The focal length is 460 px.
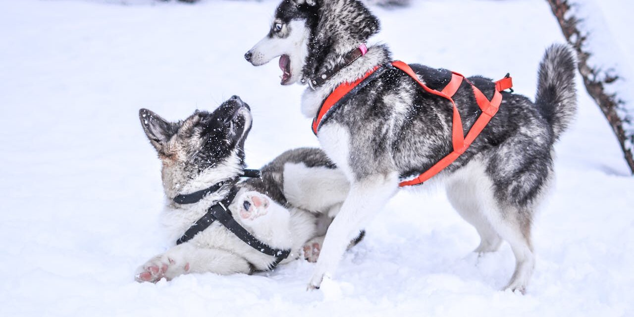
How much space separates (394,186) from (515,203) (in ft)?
2.66

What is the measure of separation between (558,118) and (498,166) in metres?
0.73

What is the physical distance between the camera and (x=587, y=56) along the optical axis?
5.93 metres

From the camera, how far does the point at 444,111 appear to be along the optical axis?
3.08m

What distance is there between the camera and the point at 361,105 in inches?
120

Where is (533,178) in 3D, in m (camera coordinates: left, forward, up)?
(-1.44, 3.07, -0.13)

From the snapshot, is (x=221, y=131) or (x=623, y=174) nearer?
(x=221, y=131)

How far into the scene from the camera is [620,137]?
19.4 feet

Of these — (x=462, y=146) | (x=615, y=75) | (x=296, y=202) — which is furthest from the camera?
(x=615, y=75)

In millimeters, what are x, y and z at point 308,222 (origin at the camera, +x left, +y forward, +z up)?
(69, 3686, -509)

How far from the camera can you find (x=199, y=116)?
3645 mm

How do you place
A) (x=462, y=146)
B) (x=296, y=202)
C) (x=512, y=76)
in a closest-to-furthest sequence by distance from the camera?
(x=462, y=146), (x=296, y=202), (x=512, y=76)

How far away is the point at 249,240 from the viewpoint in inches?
125

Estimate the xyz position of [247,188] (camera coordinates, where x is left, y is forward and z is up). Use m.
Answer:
(0.53, 3.51, -0.23)

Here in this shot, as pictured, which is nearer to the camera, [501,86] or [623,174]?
[501,86]

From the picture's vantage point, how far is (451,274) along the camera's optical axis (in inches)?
125

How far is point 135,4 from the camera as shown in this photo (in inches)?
465

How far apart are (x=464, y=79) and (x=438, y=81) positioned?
9.6 inches

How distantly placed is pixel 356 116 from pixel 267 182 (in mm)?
1135

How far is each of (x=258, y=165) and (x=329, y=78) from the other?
258 cm

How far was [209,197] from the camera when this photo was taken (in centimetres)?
337

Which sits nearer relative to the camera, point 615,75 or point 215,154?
point 215,154

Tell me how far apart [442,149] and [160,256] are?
1.98 metres
